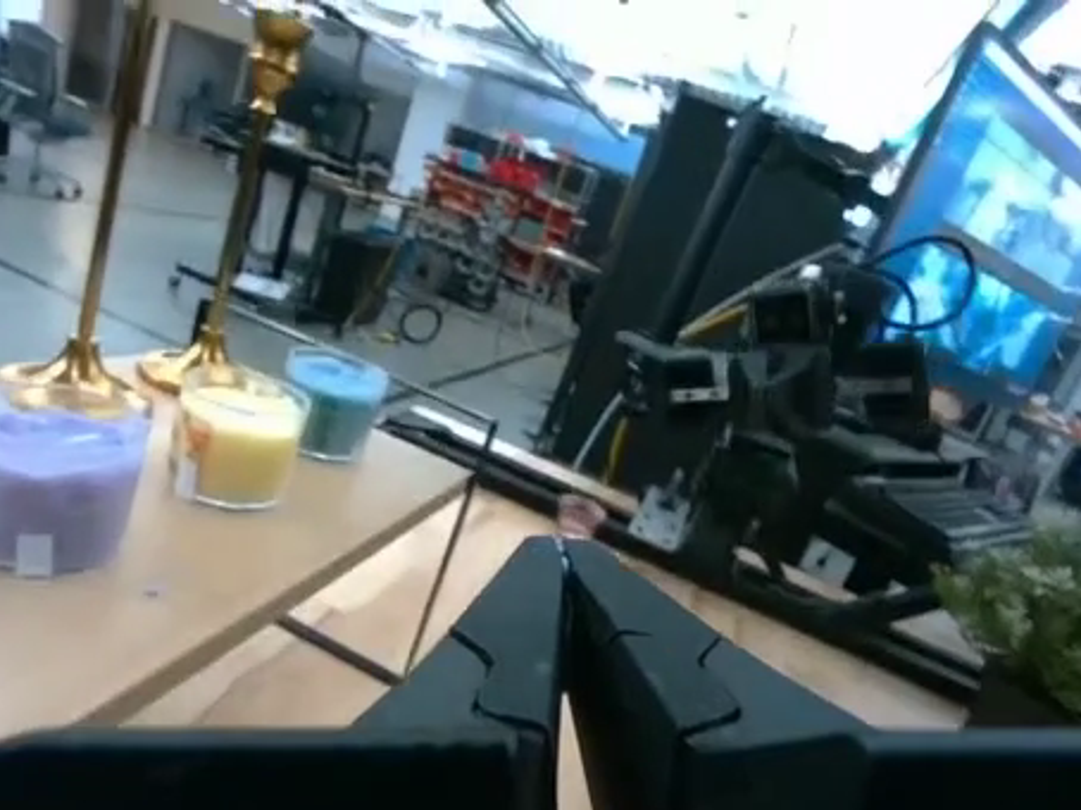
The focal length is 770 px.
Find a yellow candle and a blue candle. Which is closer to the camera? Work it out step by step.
Yellow candle: at (244, 415), depth: about 30.9 cm
Blue candle: at (346, 384), depth: about 39.3 cm
Compare the depths: 30.9 < 39.3
Closer to the camera: yellow candle
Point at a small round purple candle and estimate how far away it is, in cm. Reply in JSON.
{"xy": [48, 465], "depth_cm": 22.9}
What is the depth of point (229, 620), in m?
0.249
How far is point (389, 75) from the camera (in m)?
4.464
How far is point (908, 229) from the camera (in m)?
1.038
